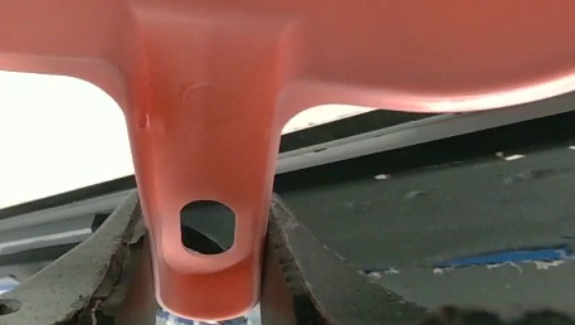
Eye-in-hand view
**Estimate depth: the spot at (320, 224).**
about 8.6 in

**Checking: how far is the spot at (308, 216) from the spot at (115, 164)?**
about 3.1 in

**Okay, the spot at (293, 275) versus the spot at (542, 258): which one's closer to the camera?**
the spot at (293, 275)

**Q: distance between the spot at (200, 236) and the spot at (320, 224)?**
about 4.2 in

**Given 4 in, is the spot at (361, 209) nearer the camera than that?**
no

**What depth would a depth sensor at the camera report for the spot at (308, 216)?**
about 8.4 in

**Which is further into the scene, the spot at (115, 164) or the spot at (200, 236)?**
the spot at (115, 164)

